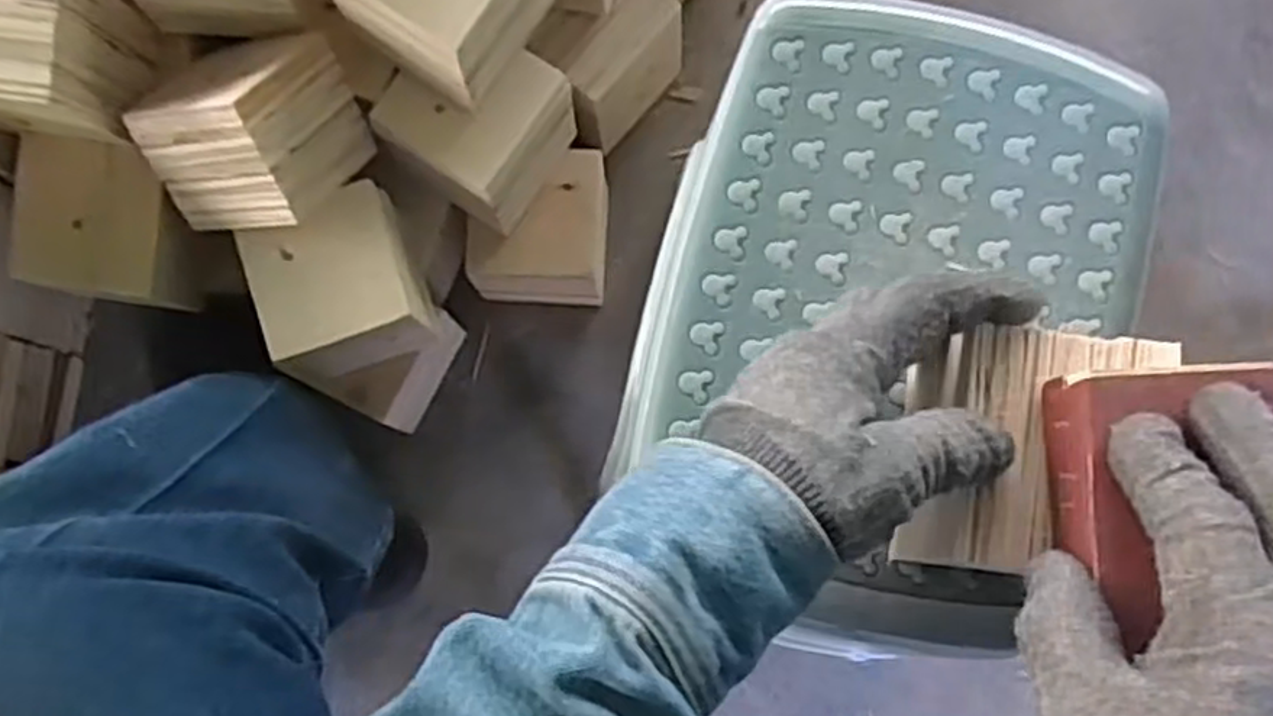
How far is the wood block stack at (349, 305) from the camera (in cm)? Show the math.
Opposite edges: (300, 223), (414, 429)
Actual span ≈ 16.9 cm
Span in pixels = √((414 − 300)² + (429 − 223)²) = 235 px
Focal length ≈ 960 px
Depth = focal length × actual span ÷ span in pixels = 960 × 16.9 ÷ 235 = 69.0 cm
